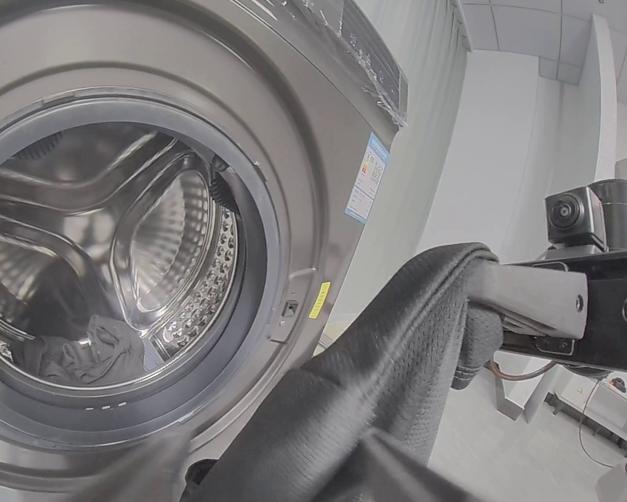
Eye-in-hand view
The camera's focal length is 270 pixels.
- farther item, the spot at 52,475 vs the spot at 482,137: spot at 482,137
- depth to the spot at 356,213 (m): 0.374
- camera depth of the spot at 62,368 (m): 0.256
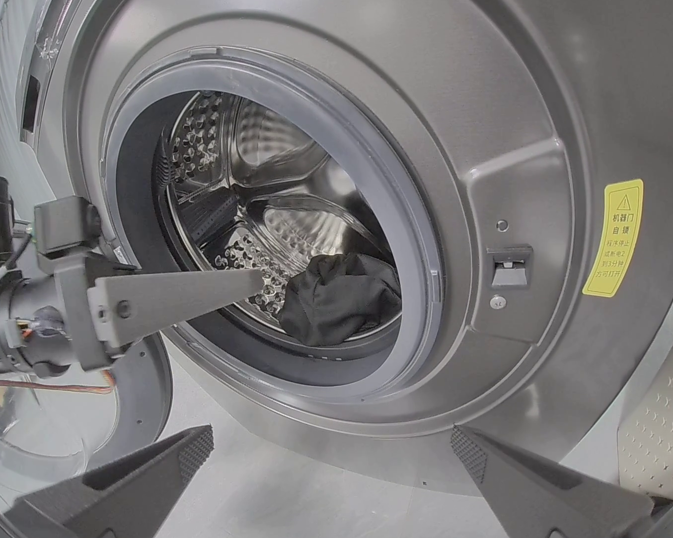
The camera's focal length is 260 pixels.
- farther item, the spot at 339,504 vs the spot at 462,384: spot at 339,504
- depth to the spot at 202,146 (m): 0.430
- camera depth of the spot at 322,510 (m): 0.360
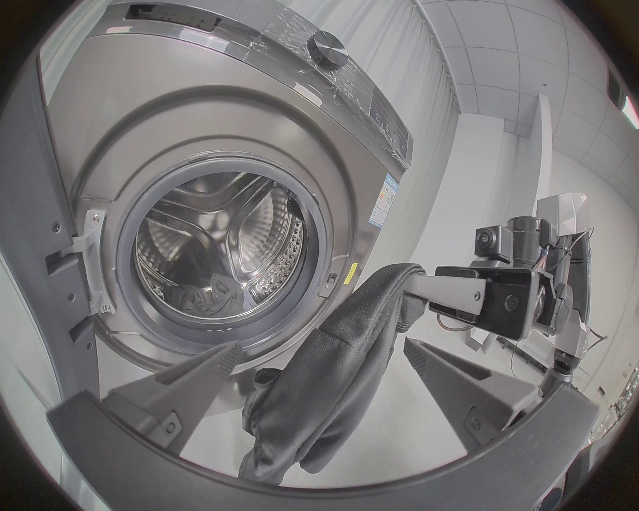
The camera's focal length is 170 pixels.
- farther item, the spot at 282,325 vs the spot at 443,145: spot at 443,145
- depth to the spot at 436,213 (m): 2.129
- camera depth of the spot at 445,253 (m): 2.051
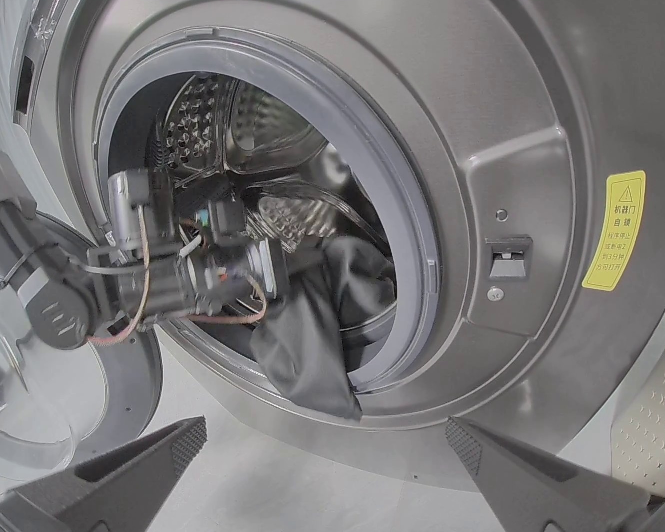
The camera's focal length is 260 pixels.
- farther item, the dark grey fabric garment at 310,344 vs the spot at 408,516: spot at 408,516
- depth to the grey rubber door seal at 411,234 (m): 0.117
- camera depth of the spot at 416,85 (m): 0.088
